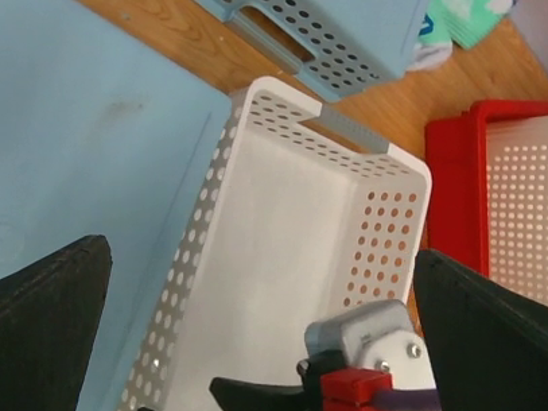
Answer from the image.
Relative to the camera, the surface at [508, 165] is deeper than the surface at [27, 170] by 30 cm.
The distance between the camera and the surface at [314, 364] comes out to 20 cm.
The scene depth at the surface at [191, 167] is 33 cm.
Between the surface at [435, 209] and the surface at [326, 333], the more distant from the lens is the surface at [435, 209].
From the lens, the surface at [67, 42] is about 28 cm away.
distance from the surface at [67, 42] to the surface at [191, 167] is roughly 10 cm
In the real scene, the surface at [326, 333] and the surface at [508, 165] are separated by 45 cm, point to point.
